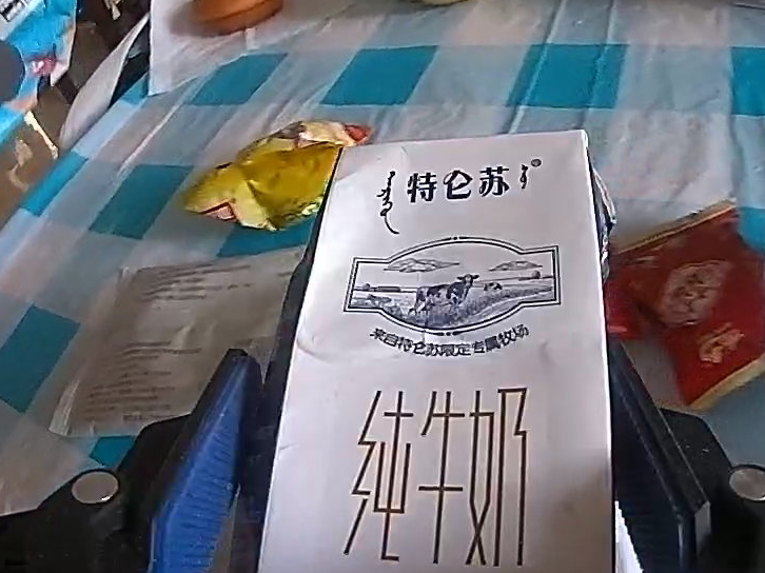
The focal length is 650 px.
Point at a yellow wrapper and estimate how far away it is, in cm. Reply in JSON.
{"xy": [271, 186], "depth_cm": 26.3}
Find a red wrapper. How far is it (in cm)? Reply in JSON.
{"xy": [698, 297], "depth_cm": 18.5}
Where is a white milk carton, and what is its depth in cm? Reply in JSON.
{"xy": [439, 455], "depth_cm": 9.0}
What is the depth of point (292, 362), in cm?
10.6
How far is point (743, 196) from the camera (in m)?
0.24
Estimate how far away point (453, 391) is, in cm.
9.7
